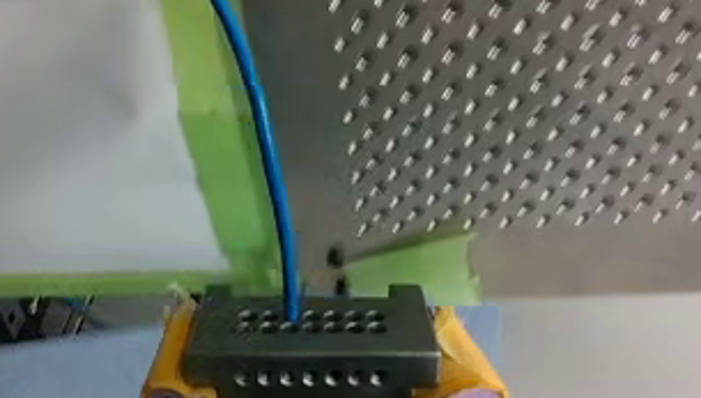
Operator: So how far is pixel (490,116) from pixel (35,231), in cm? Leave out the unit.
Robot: 29.3
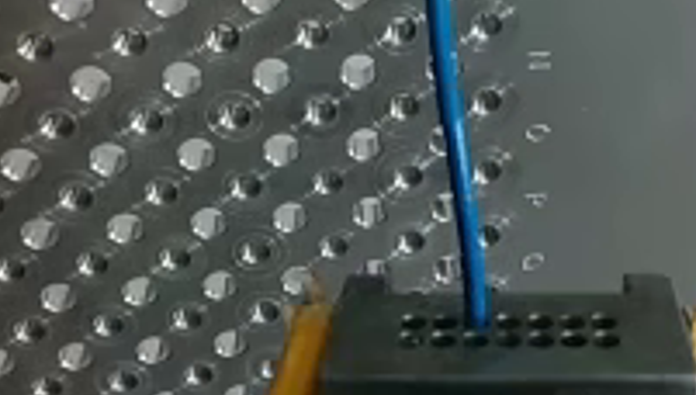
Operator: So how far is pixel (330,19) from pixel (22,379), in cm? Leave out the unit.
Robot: 13.5
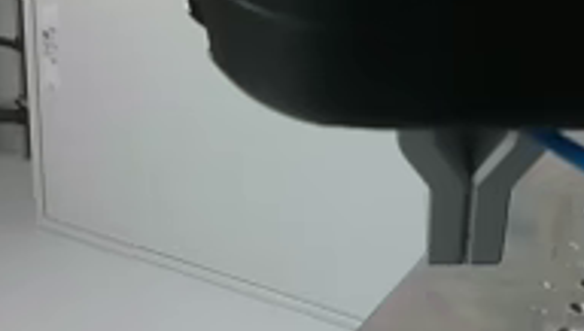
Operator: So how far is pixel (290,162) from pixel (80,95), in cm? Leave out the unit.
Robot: 39.8
